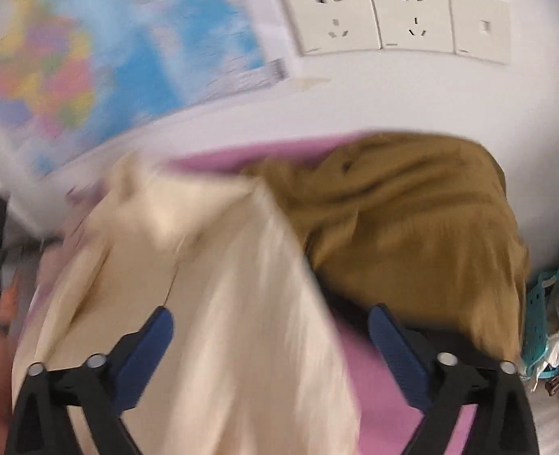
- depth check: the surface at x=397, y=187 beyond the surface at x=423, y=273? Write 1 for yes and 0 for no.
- 1
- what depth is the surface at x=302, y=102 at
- Approximately 24.9 centimetres
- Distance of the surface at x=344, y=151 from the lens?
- Approximately 27.7 centimetres
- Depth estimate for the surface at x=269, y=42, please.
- Approximately 20.2 centimetres
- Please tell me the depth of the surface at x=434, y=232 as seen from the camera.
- Approximately 19.5 centimetres
